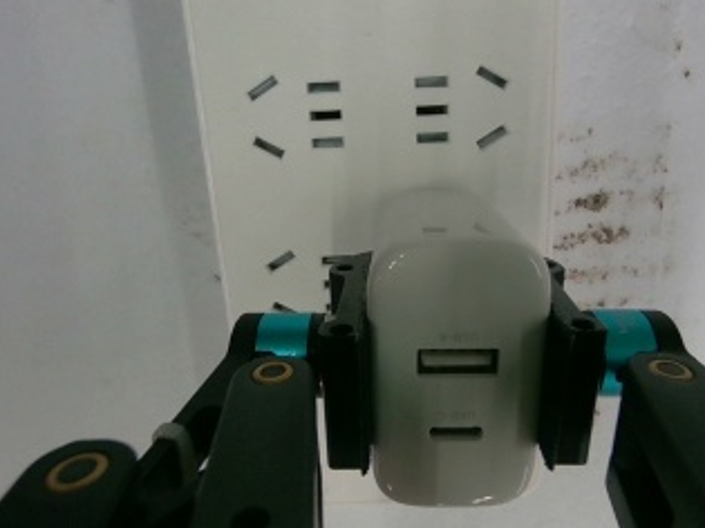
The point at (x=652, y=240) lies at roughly 14.7 cm from the camera.
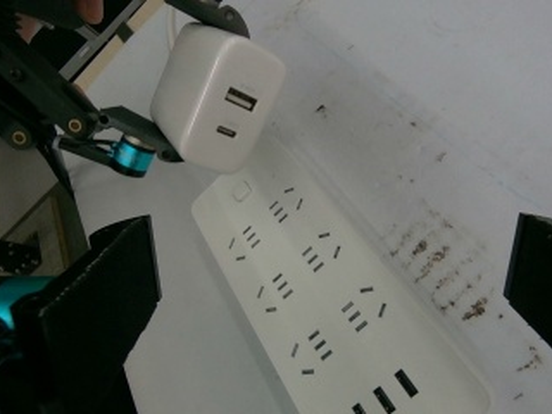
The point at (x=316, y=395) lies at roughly 19.8 cm from the camera.
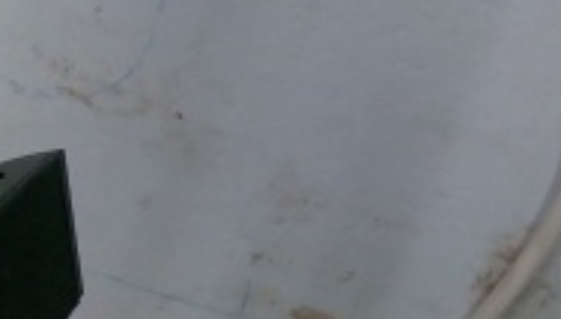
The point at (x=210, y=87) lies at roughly 20.4 cm from the camera.
